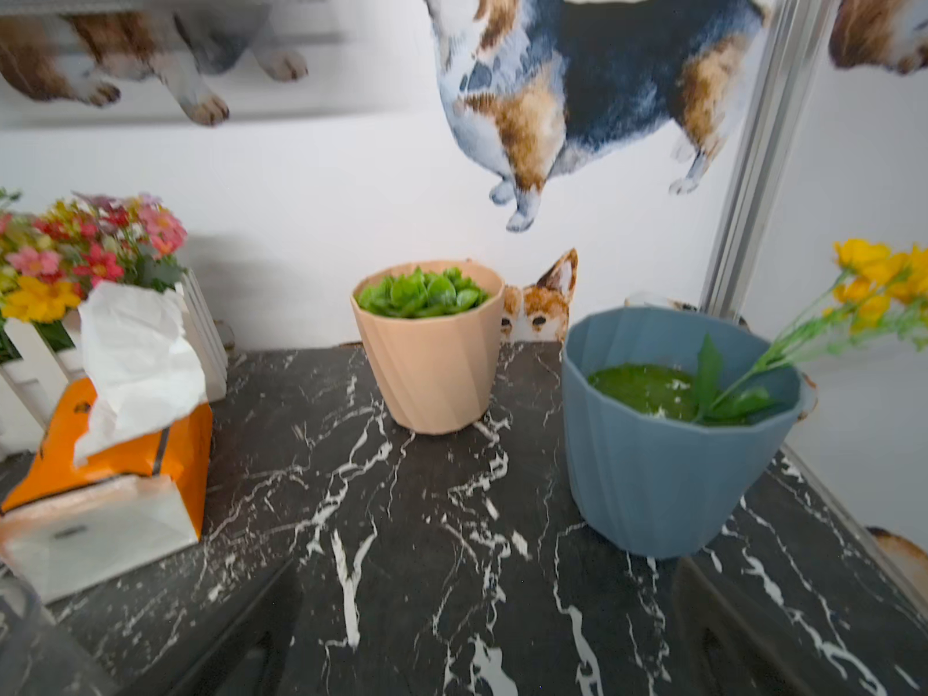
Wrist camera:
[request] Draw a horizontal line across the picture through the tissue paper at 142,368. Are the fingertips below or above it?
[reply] below
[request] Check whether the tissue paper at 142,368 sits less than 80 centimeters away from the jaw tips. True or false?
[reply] true
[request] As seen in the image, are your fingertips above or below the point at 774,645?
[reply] above
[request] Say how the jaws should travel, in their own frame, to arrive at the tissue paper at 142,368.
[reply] 24.9 centimeters to the left; 4.5 centimeters down; 17.9 centimeters forward
